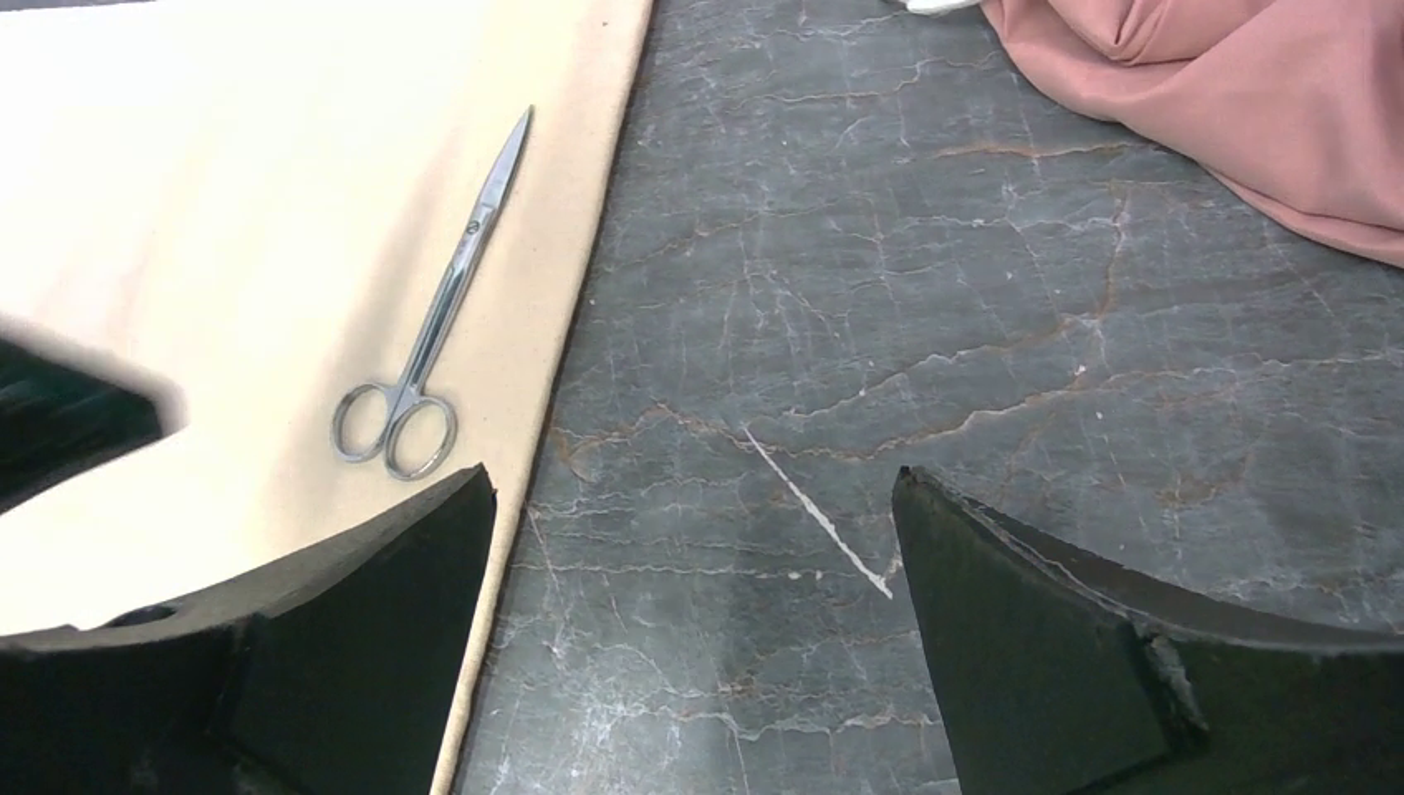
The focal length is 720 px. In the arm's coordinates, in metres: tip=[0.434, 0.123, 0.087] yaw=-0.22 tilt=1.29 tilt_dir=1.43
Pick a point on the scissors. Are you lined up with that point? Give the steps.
Scissors: at (401, 393)
Going straight down, the gripper lands at: (754, 547)
Gap right in the image ≈ -0.132 m
Gap up in the image ≈ 0.062 m
Image right, in the arm's axes = (cos(yaw), sin(yaw)) = (cos(-0.22), sin(-0.22)) = (0.976, -0.218)
Image up, in the arm's axes = (-sin(yaw), cos(yaw)) = (0.218, 0.976)
Move = gap right × image right + gap up × image up = -0.132 × (0.976, -0.218) + 0.062 × (0.218, 0.976) = (-0.115, 0.089) m
Goal = tip + move = (0.434, 0.123) + (-0.115, 0.089) = (0.319, 0.212) m
Length of the move = √((-0.115)² + 0.089²) = 0.145 m
Lined up (within 0.02 m)? 0.145 ≥ 0.02, so no
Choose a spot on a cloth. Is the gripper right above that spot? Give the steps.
Cloth: at (1255, 83)
Going straight down, the gripper lands at: (754, 547)
Gap right in the image ≈ 0.150 m
Gap up in the image ≈ 0.116 m
Image right, in the arm's axes = (cos(yaw), sin(yaw)) = (cos(-0.22), sin(-0.22)) = (0.976, -0.218)
Image up, in the arm's axes = (-sin(yaw), cos(yaw)) = (0.218, 0.976)
Move = gap right × image right + gap up × image up = 0.150 × (0.976, -0.218) + 0.116 × (0.218, 0.976) = (0.172, 0.081) m
Goal = tip + move = (0.434, 0.123) + (0.172, 0.081) = (0.606, 0.204) m
Length of the move = √(0.172² + 0.081²) = 0.190 m
Lined up (within 0.02 m)? 0.190 ≥ 0.02, so no
